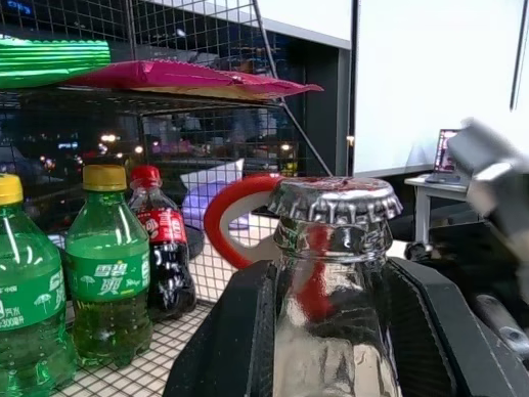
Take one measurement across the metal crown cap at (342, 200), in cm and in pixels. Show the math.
Actual size ≈ 3.0 cm
Opposite edges: (270, 200), (398, 200)
Apparent size = 398 - 270 = 128 px
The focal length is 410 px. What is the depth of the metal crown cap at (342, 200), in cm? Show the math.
Depth = focal length × actual size / apparent size = 410 × 3.0 / 128 = 9.6 cm
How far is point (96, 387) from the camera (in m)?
0.306
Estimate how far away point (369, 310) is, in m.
0.090
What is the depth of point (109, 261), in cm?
30.1
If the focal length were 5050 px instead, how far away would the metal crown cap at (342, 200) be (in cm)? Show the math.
Depth = focal length × actual size / apparent size = 5050 × 3.0 / 128 = 118.4 cm
